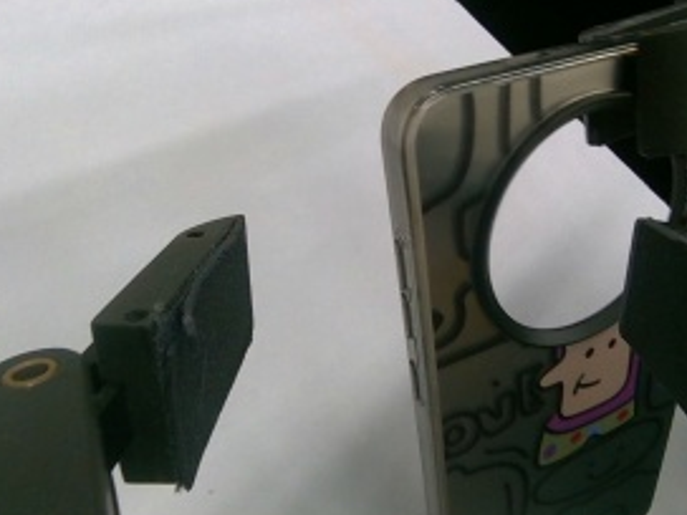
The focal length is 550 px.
Ranking the point at (x=258, y=140) and the case at (x=503, y=359) by depth, the farther comes out as the point at (x=258, y=140).
Judging by eye, the point at (x=21, y=218) is 203 mm from the camera.
Going straight from the case at (x=503, y=359) to the point at (x=332, y=374) covers 114 mm.
